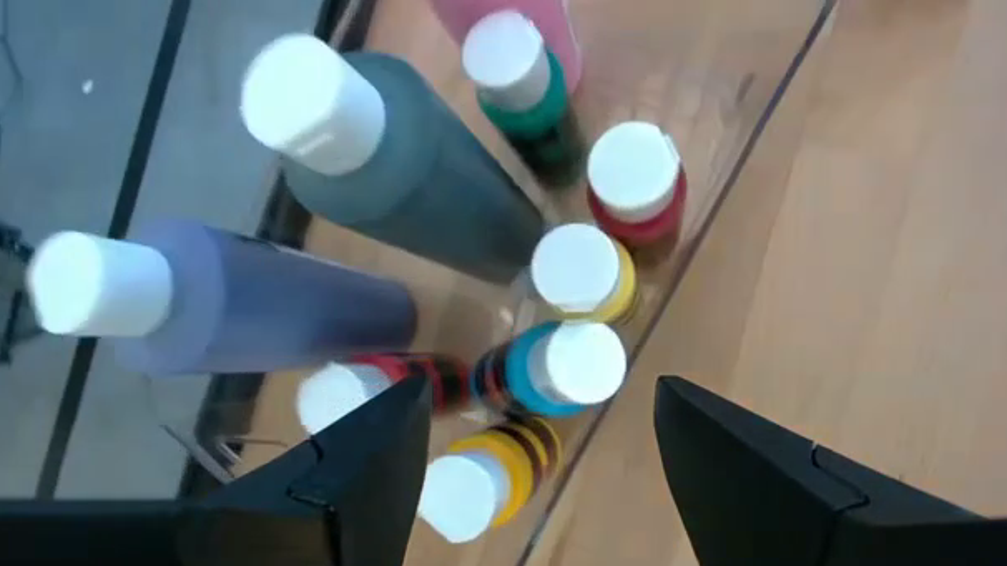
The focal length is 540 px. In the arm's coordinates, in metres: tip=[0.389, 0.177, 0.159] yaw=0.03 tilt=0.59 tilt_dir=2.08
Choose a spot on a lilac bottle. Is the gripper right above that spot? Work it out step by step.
Lilac bottle: at (240, 307)
Going straight down, the gripper lands at: (582, 396)
Gap right in the image ≈ -0.099 m
Gap up in the image ≈ 0.027 m
Image right, in the arm's axes = (cos(yaw), sin(yaw)) = (cos(0.03), sin(0.03)) = (1.000, 0.030)
Image up, in the arm's axes = (-sin(yaw), cos(yaw)) = (-0.030, 1.000)
Move = gap right · image right + gap up · image up = -0.099 · (1.000, 0.030) + 0.027 · (-0.030, 1.000) = (-0.100, 0.024) m
Goal = tip + move = (0.389, 0.177) + (-0.100, 0.024) = (0.289, 0.201) m
Length of the move = √((-0.100)² + 0.024²) = 0.103 m
Lined up (within 0.02 m)? 0.103 ≥ 0.02, so no
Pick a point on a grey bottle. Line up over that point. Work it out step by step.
Grey bottle: at (404, 150)
Going straight down, the gripper lands at: (582, 396)
Gap right in the image ≈ -0.038 m
Gap up in the image ≈ 0.064 m
Image right, in the arm's axes = (cos(yaw), sin(yaw)) = (cos(0.03), sin(0.03)) = (1.000, 0.030)
Image up, in the arm's axes = (-sin(yaw), cos(yaw)) = (-0.030, 1.000)
Move = gap right · image right + gap up · image up = -0.038 · (1.000, 0.030) + 0.064 · (-0.030, 1.000) = (-0.040, 0.063) m
Goal = tip + move = (0.389, 0.177) + (-0.040, 0.063) = (0.349, 0.240) m
Length of the move = √((-0.040)² + 0.063²) = 0.075 m
Lined up before the move (within 0.02 m)? 0.075 ≥ 0.02, so no
